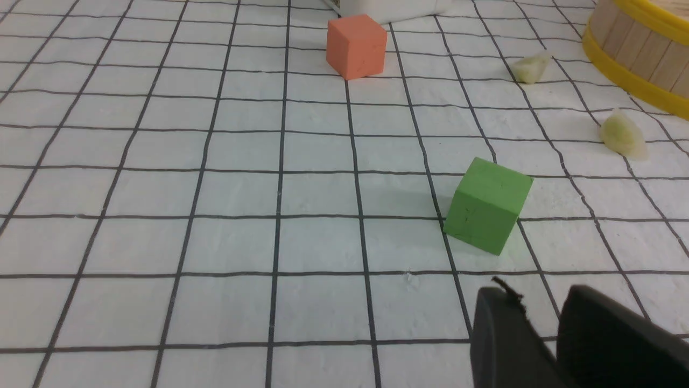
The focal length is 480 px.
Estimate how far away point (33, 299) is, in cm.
23.4
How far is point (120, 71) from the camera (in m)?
0.38
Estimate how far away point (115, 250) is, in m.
0.26
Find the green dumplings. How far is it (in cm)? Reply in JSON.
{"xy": [530, 68], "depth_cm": 42.6}
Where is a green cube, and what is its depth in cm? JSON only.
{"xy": [487, 205], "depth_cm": 25.9}
